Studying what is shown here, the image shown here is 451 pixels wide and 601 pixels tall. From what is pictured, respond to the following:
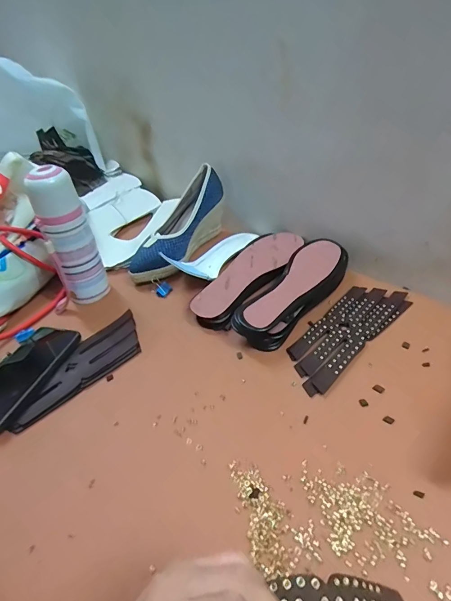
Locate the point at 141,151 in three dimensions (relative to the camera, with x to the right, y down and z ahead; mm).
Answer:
(-183, -324, 785)

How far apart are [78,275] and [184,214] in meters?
0.221

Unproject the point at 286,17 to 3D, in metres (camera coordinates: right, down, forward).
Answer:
(0.132, -0.611, 0.776)

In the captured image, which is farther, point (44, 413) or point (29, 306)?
point (29, 306)

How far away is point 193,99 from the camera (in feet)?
2.489

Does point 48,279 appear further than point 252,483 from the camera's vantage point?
Yes

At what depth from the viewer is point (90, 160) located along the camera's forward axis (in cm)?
80.2

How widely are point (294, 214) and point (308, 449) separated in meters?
0.406

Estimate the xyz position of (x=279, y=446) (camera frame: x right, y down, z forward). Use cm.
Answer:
(5.7, 15.5, 38.0)

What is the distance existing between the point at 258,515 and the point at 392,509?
0.122 m

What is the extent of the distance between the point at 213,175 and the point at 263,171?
90 mm

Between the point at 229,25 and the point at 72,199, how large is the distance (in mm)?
511

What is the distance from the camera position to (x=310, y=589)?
0.227 meters

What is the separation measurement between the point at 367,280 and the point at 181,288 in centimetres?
29.8

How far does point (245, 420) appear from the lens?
0.405 meters

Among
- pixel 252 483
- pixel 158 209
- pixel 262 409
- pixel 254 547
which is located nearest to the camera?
pixel 254 547

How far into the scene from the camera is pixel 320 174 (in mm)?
595

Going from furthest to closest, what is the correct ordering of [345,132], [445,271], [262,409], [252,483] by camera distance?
[345,132] > [445,271] > [262,409] > [252,483]

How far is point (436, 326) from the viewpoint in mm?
486

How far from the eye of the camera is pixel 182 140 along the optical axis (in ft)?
2.579

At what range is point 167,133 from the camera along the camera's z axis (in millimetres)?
759

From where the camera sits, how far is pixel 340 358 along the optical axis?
45.0cm

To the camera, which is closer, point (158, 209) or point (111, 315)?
point (111, 315)
